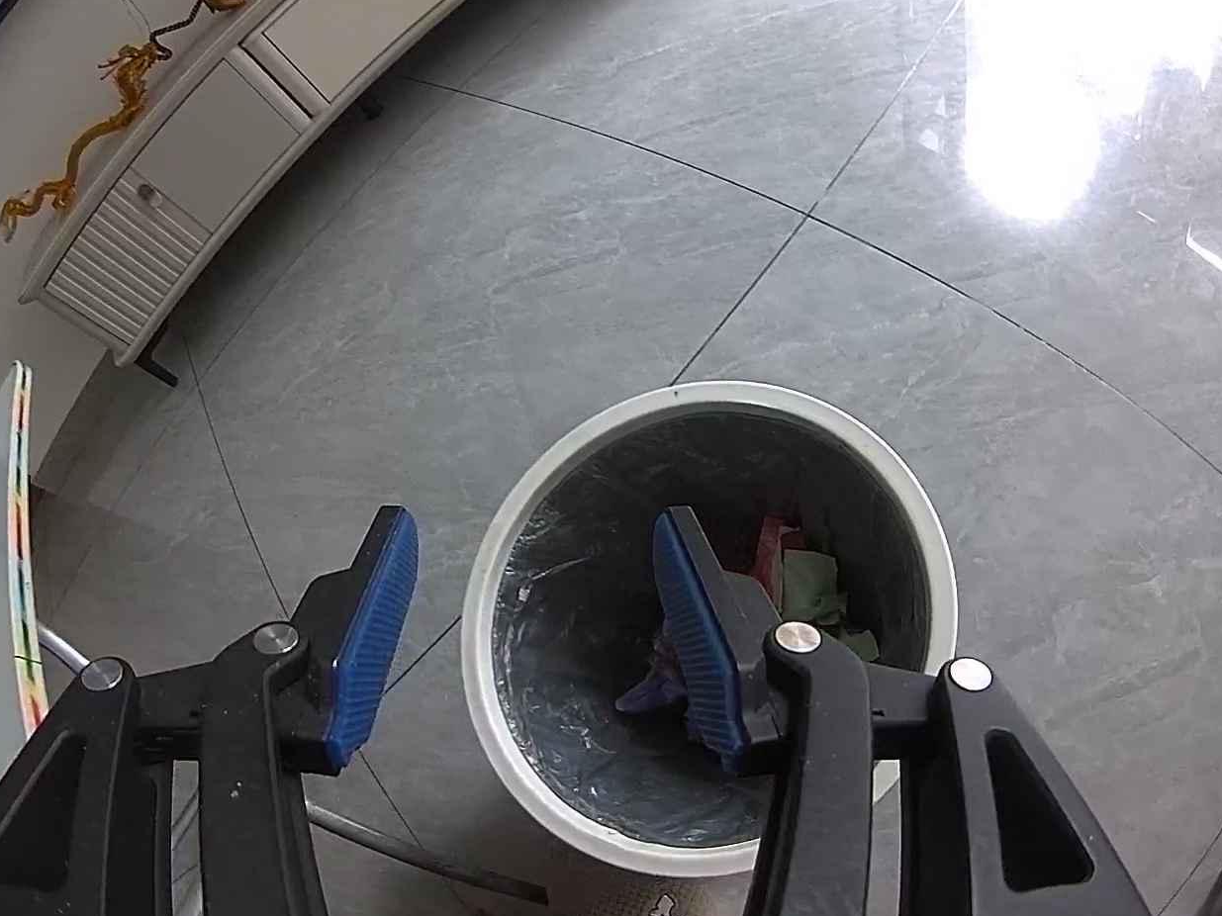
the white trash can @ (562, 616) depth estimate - 35.4 cm
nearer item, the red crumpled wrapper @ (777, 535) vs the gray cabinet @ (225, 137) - the red crumpled wrapper
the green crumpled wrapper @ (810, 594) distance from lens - 37.4 cm
